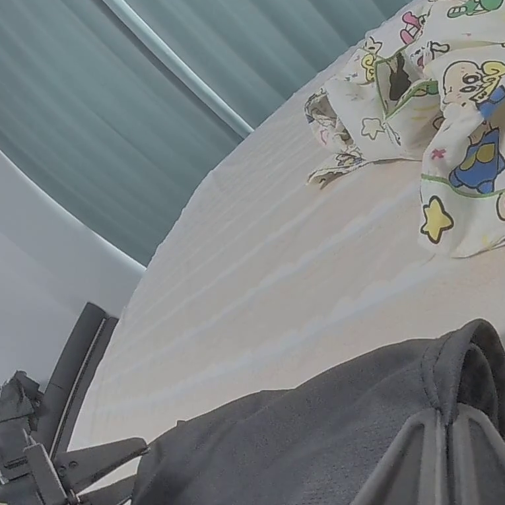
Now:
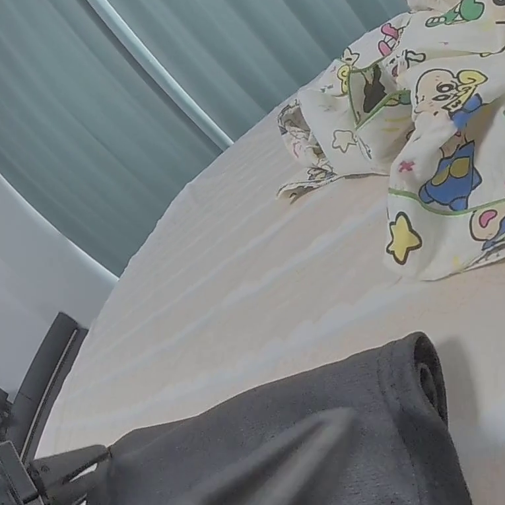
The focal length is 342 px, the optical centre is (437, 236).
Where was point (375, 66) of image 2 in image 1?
[399, 54]
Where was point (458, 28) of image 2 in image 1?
[479, 18]
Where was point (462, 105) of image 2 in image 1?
[488, 97]
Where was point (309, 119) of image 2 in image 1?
[337, 108]
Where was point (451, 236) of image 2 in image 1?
[480, 217]
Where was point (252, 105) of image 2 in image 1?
[270, 92]
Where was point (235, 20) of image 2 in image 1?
[250, 8]
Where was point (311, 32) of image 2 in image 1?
[327, 18]
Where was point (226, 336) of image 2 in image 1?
[266, 315]
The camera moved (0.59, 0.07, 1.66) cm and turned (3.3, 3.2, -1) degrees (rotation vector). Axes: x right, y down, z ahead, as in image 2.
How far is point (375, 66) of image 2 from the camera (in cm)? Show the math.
Same point in image 1: (399, 54)
Lens distortion: too large to triangulate
Estimated depth: about 28.3 cm
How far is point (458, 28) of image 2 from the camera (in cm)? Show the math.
Same point in image 1: (479, 18)
Lens distortion: too large to triangulate
Estimated depth: about 20.7 cm
